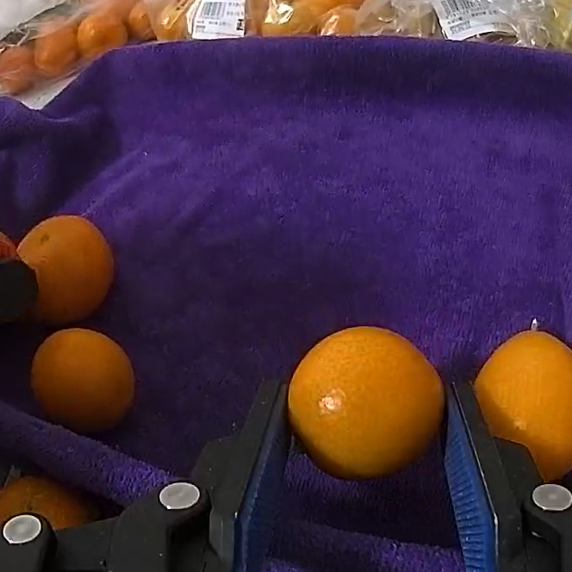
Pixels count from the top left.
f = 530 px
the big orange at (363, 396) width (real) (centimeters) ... 3.2
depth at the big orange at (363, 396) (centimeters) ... 10.4
